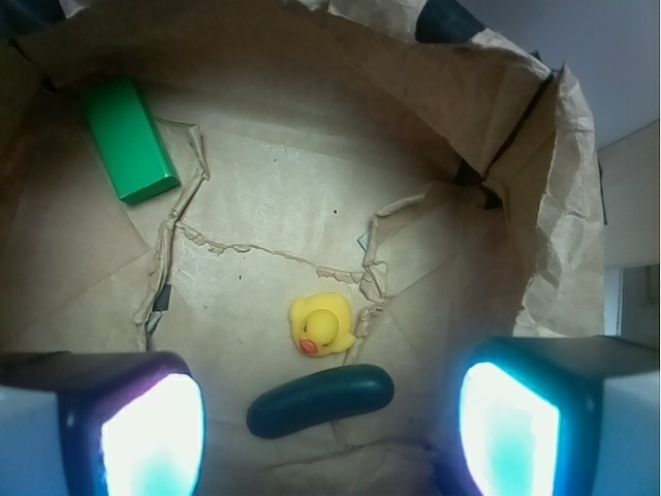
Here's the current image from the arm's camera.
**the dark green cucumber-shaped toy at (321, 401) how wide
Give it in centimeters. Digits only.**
2.3

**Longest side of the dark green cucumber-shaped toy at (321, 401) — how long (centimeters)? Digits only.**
7.2

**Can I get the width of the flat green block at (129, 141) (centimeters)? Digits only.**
3.1

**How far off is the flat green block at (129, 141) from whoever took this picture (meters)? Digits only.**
0.170

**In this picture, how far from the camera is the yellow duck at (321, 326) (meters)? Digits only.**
0.161

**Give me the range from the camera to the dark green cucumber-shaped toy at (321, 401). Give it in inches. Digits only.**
6.2

